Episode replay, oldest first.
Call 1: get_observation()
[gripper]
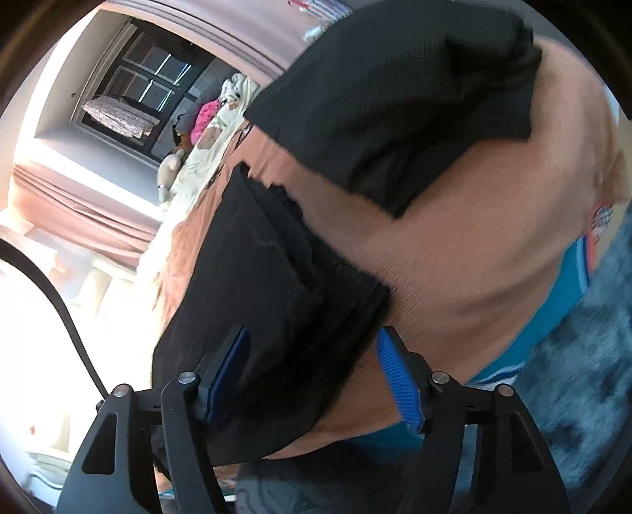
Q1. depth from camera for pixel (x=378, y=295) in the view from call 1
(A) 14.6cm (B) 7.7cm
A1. (A) 14.6cm

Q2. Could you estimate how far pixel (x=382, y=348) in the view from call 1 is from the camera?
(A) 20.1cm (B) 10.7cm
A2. (B) 10.7cm

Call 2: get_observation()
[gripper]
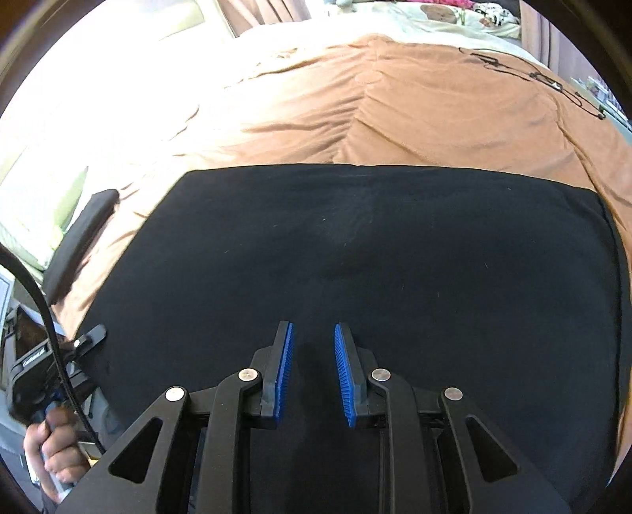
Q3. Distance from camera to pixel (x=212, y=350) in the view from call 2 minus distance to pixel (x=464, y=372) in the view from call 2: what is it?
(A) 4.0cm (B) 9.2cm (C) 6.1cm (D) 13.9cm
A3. (A) 4.0cm

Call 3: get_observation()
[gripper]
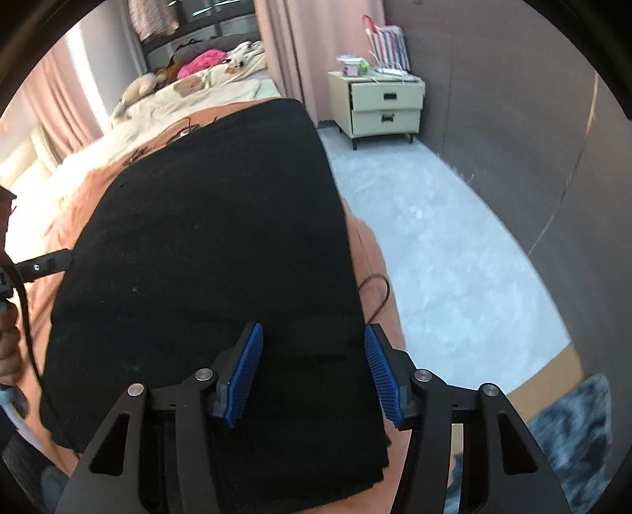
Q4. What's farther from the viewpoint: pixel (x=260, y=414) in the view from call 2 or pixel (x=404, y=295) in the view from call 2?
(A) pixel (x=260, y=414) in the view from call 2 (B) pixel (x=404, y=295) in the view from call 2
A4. (B) pixel (x=404, y=295) in the view from call 2

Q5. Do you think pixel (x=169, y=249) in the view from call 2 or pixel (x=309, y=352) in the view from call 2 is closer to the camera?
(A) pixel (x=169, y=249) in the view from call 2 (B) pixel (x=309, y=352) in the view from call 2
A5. (B) pixel (x=309, y=352) in the view from call 2

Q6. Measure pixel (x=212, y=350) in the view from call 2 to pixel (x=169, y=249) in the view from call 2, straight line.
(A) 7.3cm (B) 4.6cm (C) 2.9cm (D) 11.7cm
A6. (D) 11.7cm

